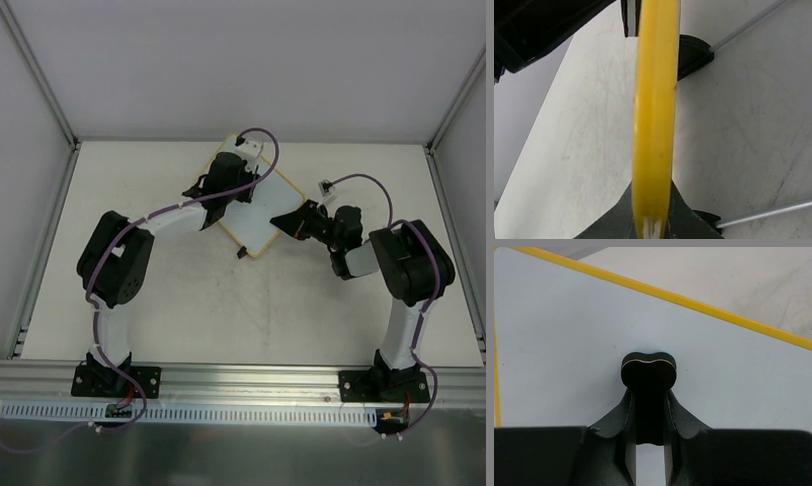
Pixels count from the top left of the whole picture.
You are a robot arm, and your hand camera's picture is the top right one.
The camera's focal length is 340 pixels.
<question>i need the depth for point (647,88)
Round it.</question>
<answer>Approx. 6 cm</answer>
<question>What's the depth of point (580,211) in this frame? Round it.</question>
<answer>Approx. 40 cm</answer>
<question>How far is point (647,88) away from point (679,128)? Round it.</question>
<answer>Approx. 23 cm</answer>
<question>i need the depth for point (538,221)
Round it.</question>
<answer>Approx. 50 cm</answer>
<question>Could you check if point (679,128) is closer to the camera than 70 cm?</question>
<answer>Yes</answer>
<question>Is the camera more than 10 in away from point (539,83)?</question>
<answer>Yes</answer>
